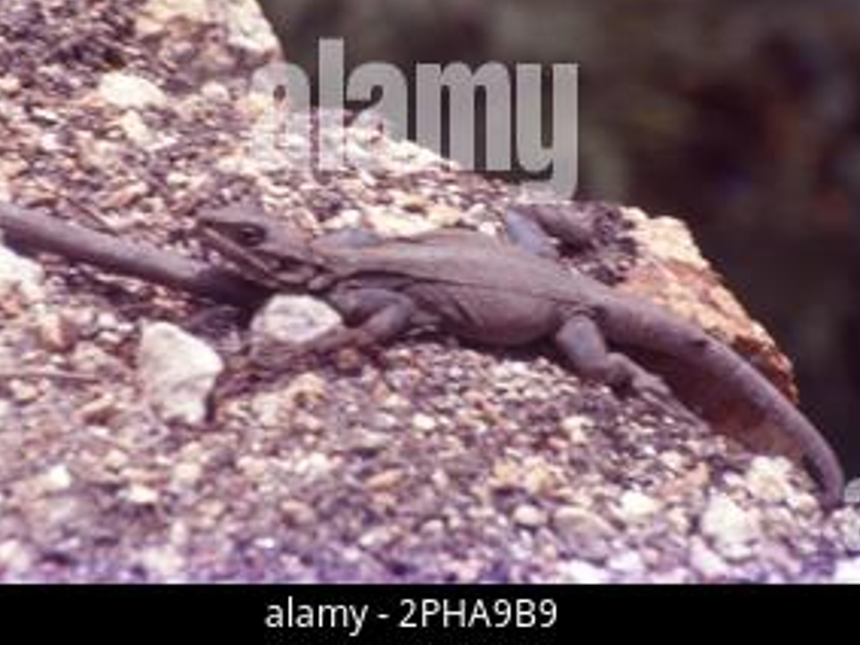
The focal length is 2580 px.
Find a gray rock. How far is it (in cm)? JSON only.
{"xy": [177, 372], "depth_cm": 72.5}
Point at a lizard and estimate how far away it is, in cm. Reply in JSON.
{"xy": [445, 299], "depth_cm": 78.6}
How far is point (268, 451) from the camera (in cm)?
71.4
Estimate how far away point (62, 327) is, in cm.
73.3
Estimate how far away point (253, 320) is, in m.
0.76
